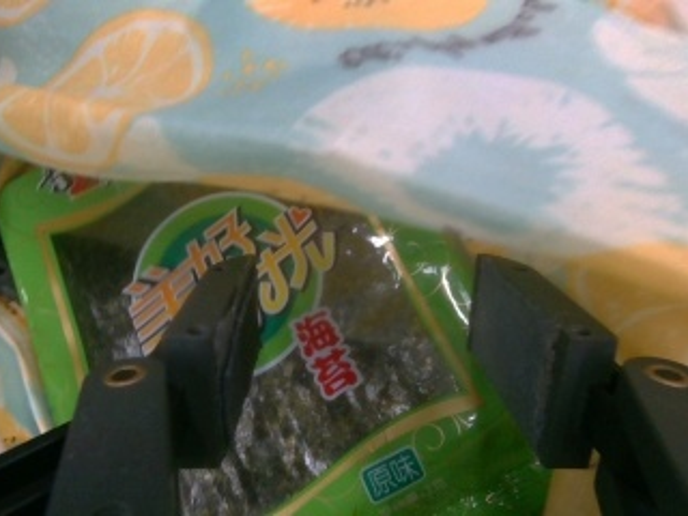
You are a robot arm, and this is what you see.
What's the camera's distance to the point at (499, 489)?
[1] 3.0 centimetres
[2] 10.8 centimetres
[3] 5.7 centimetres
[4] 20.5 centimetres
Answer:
2
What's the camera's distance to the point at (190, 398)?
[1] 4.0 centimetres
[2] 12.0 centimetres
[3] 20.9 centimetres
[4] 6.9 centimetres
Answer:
4
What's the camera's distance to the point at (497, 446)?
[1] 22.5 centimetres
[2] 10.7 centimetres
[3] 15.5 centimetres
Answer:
2
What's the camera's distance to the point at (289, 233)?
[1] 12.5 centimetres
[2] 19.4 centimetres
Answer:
1
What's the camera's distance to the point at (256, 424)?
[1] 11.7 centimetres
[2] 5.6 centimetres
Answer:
1
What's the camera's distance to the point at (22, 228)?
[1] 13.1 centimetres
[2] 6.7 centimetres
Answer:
1
